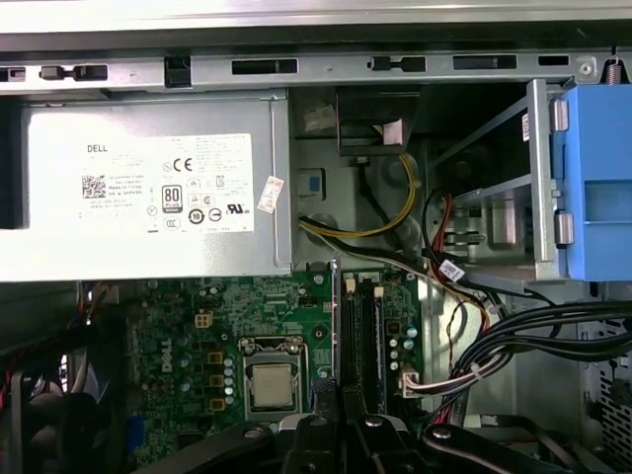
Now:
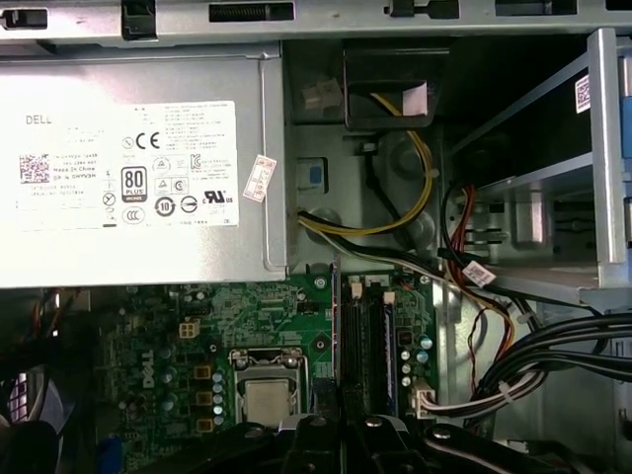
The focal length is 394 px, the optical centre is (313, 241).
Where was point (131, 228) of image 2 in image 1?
[170, 233]
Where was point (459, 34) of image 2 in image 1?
[426, 82]
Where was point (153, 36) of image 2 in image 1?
[188, 84]
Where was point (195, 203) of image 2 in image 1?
[219, 214]
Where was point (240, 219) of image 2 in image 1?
[255, 226]
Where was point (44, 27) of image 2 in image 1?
[105, 78]
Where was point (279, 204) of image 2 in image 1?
[286, 215]
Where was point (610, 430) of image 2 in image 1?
[575, 407]
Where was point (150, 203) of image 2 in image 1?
[185, 214]
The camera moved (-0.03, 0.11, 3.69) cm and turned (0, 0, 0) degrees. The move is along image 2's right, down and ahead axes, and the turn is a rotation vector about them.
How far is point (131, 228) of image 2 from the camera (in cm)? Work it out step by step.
Match in image 1: (170, 233)
Lens distortion: small
Corrected for the turn = (170, 233) rotated by (0, 0, 0) degrees = (170, 233)
Shift in x = 170 − 131 = 39 px
Pixels from centre = 170 − 313 = -143 px
Depth = (focal length × move right − pixels from centre × move ahead) ÷ shift = (394 × (-0.03) − (-143) × 3.69) ÷ 39 = (-11.82 − (-527.67)) ÷ 39 = 515.85 ÷ 39 = 13.2 cm
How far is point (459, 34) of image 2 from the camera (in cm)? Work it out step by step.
Match in image 1: (426, 82)
Lens distortion: small
Corrected for the turn = (426, 82) rotated by (0, 0, 0) degrees = (426, 82)
Shift in y = 82 − 34 = 48 px
Pixels from centre = 82 − 241 = -159 px
Depth = (focal length × move down − pixels from centre × move ahead) ÷ shift = (394 × 0.11 − (-159) × 3.69) ÷ 48 = (43.34 − (-586.71)) ÷ 48 = 630.05 ÷ 48 = 13.1 cm
